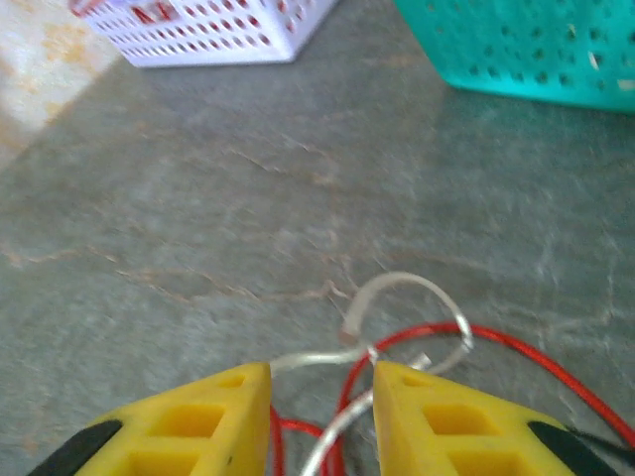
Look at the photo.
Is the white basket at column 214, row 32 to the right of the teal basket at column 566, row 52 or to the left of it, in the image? left
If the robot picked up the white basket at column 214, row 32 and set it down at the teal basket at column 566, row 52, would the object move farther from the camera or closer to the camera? closer
